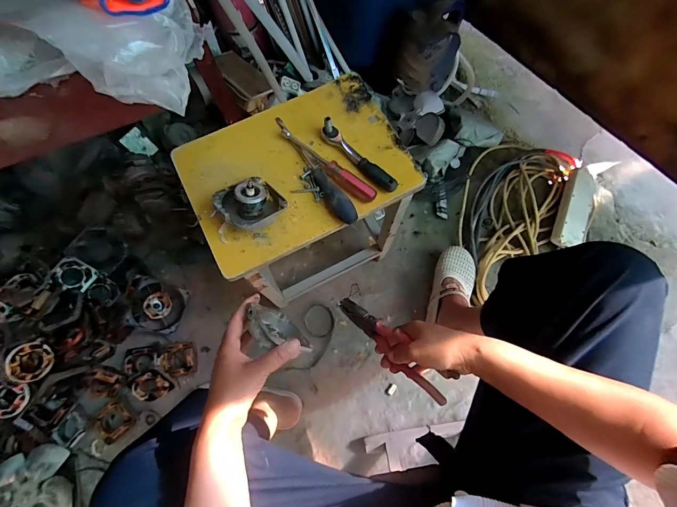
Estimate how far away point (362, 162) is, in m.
0.520
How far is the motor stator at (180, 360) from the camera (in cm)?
86.4
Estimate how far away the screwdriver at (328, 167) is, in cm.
53.9
